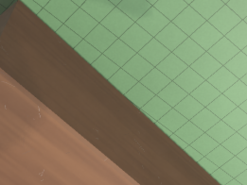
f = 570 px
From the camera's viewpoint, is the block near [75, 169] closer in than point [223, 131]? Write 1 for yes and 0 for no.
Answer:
1
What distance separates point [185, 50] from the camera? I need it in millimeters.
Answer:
Point [185, 50] has a depth from the camera of 195 mm.
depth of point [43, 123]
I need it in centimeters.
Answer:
Looking through the camera, point [43, 123] is about 16.7 cm away.
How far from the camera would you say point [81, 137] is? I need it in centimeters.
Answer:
Relative to the camera, point [81, 137] sits at a depth of 17.0 cm.
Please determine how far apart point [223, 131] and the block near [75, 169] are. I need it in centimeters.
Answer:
Between point [223, 131] and the block near [75, 169], the distance is 6.5 cm.
